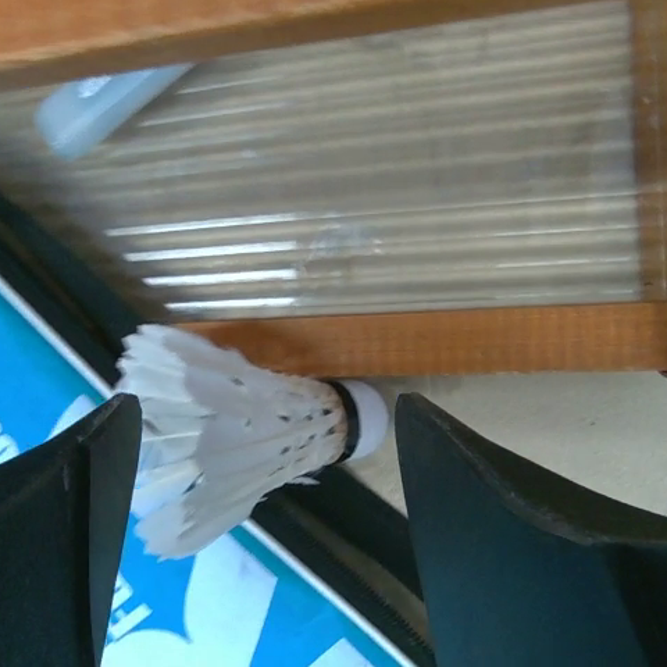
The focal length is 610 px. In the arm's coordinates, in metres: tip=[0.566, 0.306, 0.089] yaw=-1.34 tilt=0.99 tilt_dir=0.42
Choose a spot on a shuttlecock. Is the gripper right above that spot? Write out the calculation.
Shuttlecock: at (248, 427)
Going straight down, the gripper lands at: (280, 403)
Offset right in the picture ≈ -0.006 m
Offset up in the picture ≈ -0.007 m
Picture right, in the arm's axes = (cos(yaw), sin(yaw)) = (cos(-1.34), sin(-1.34)) = (0.229, -0.973)
Picture up, in the arm's axes = (-sin(yaw), cos(yaw)) = (0.973, 0.229)
Move = offset right × picture right + offset up × picture up = -0.006 × (0.229, -0.973) + (-0.007) × (0.973, 0.229) = (-0.008, 0.004) m
Target = tip + move = (0.566, 0.306) + (-0.008, 0.004) = (0.558, 0.310) m
Length of the move = √((-0.008)² + 0.004²) = 0.009 m
Lined up (within 0.02 m)? 0.009 < 0.02, so yes
